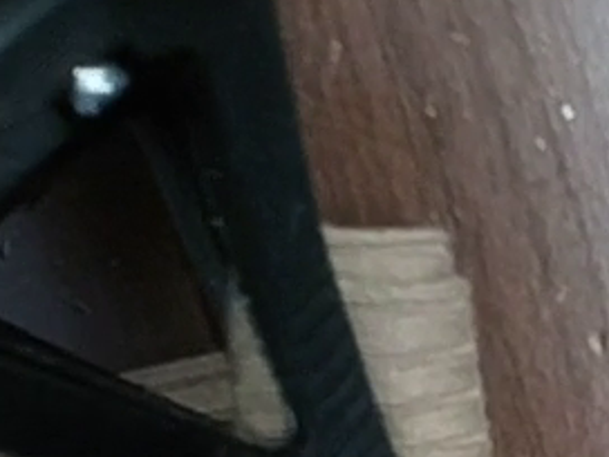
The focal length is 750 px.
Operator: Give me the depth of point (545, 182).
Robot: 11.1 cm
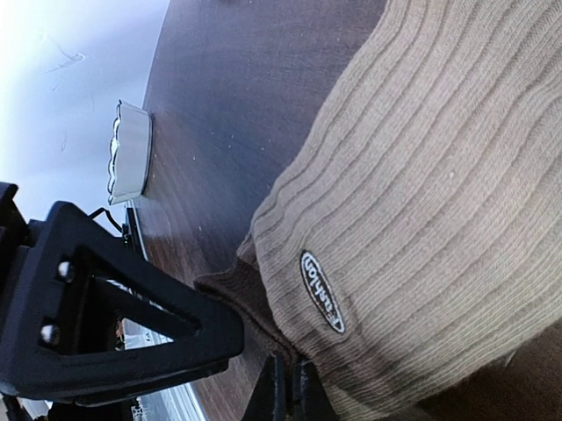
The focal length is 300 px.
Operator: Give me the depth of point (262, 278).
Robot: 10.6 cm
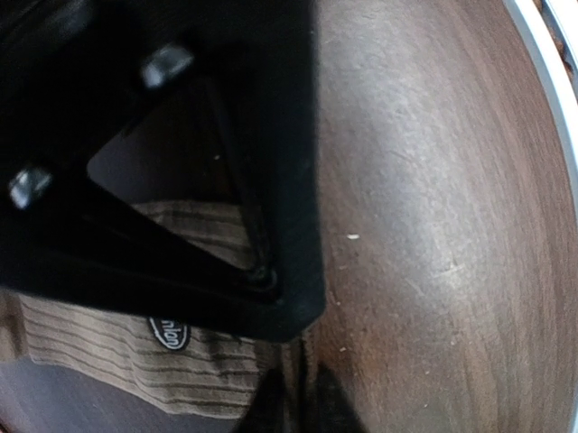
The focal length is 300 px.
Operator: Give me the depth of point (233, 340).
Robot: 9.4 cm
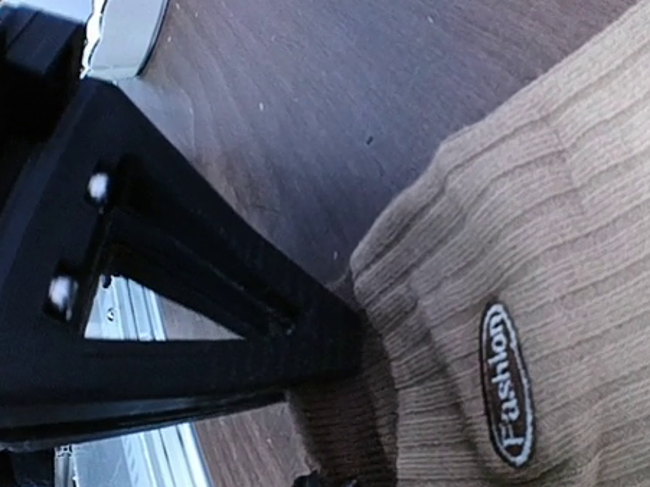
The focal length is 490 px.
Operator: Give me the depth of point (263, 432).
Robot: 15.1 cm
